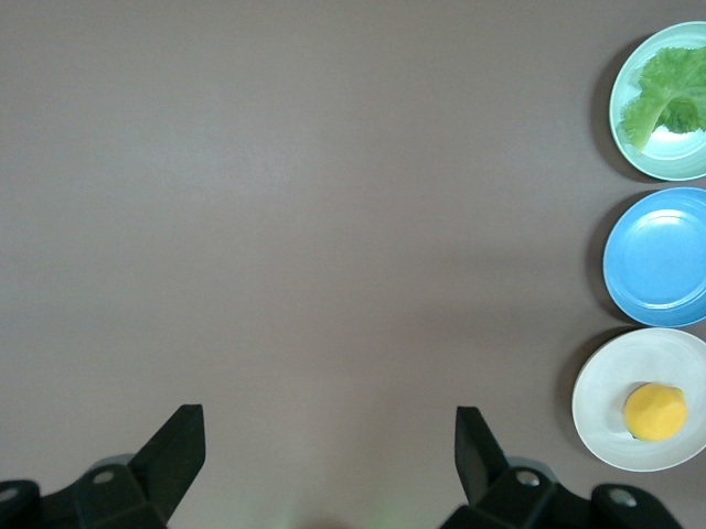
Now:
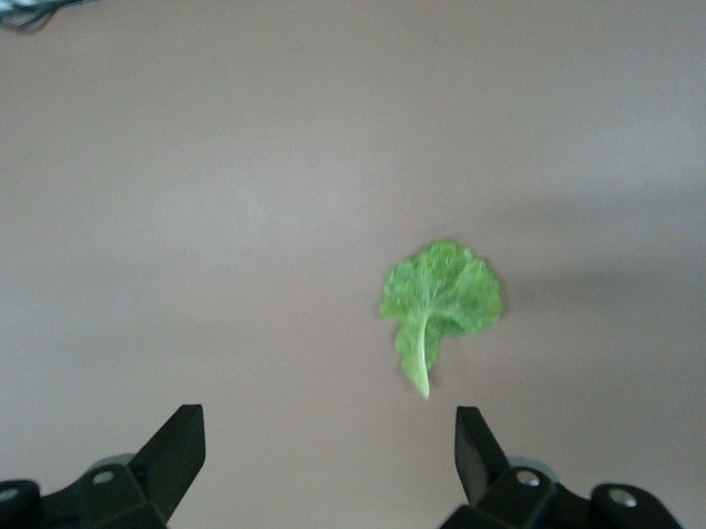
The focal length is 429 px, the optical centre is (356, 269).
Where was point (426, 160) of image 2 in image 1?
[364, 80]
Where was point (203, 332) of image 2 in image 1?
[159, 205]
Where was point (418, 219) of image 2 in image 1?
[353, 128]
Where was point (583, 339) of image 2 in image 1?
[467, 237]
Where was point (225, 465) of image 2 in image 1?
[166, 326]
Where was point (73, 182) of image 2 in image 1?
[47, 54]
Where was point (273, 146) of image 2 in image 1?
[239, 49]
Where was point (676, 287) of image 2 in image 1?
[536, 203]
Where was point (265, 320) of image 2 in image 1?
[216, 199]
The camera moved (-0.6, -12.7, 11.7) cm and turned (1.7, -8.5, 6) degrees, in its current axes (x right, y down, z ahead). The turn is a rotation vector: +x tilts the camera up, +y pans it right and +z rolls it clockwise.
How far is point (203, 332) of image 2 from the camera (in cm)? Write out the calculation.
Match in image 1: (159, 205)
Lens distortion: small
With the camera's turn undone = (159, 205) rotated by (-1.7, 8.5, -6) degrees = (228, 238)
Parallax in y = 238 - 332 = -94 px
Pixels from centre = 238 - 269 = -31 px
Depth = (focal length * move down - pixels from centre * move ahead) / parallax = (429 * (-12.7) - (-31) * 11.7) / (-94) = (-5448.3 - (-362.7)) / (-94) = -5085.6 / (-94) = 54.1 cm
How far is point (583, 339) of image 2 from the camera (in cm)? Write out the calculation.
Match in image 1: (467, 237)
Lens distortion: small
With the camera's turn undone = (467, 237) rotated by (-1.7, 8.5, -6) degrees = (534, 233)
Parallax in y = 233 - 339 = -106 px
Pixels from centre = 233 - 269 = -36 px
Depth = (focal length * move down - pixels from centre * move ahead) / parallax = (429 * (-12.7) - (-36) * 11.7) / (-106) = (-5448.3 - (-421.2)) / (-106) = -5027.1 / (-106) = 47.4 cm
